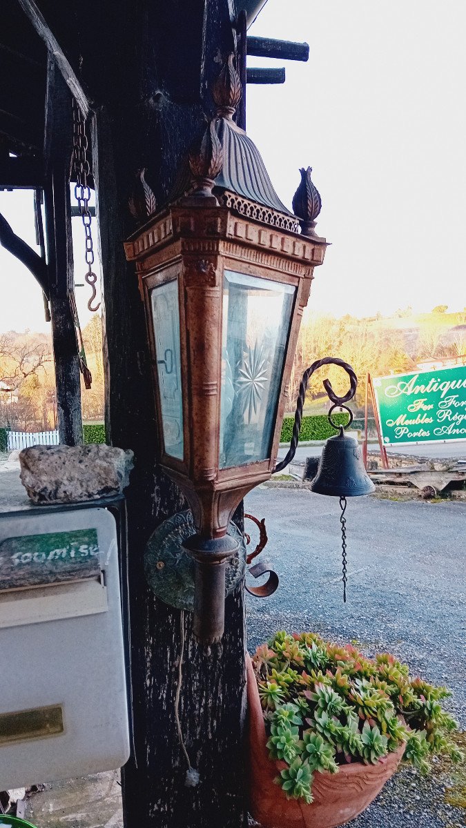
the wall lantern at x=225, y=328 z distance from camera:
62.1 cm.
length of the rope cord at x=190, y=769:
25.6 cm.
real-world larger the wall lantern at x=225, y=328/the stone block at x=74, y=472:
The wall lantern.
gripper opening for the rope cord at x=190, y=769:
0.5 cm.
